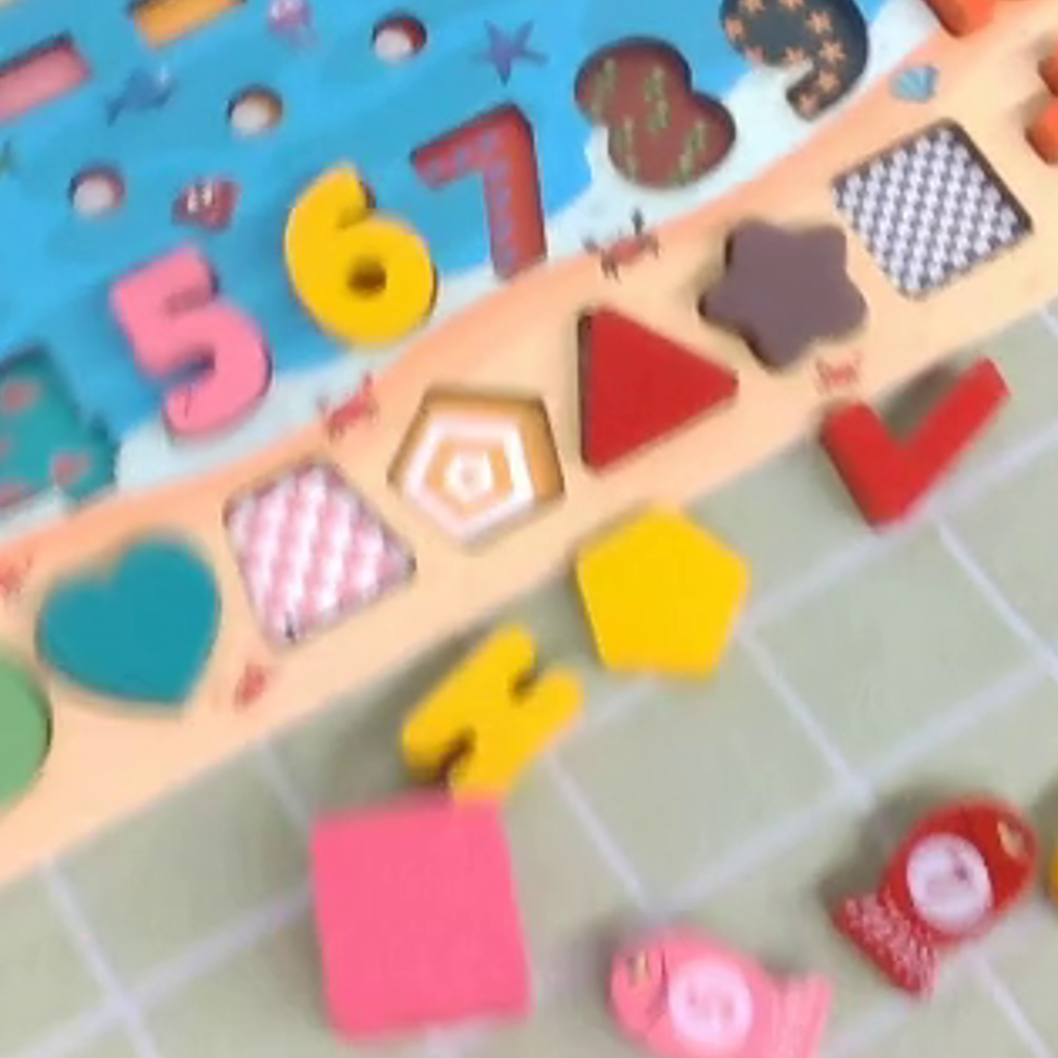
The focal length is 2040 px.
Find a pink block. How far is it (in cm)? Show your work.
Location: (418, 888)
Endpoints: (403, 802), (432, 1021)
Span in pixels = sqrt((432 - 403)**2 + (1021 - 802)**2) = 221 px
Actual span ~ 3.9 cm
Depth = focal length * actual span / span in pixels = 2040 * 3.9 / 221 = 36.0 cm
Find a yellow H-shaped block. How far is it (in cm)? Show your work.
Location: (498, 710)
Endpoints: (435, 777), (539, 672)
Span in pixels = sqrt((539 - 435)**2 + (777 - 672)**2) = 148 px
Actual span ~ 3.0 cm
Depth = focal length * actual span / span in pixels = 2040 * 3.0 / 148 = 41.4 cm
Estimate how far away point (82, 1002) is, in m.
0.398
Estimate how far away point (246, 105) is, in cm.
47.1
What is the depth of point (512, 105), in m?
0.466
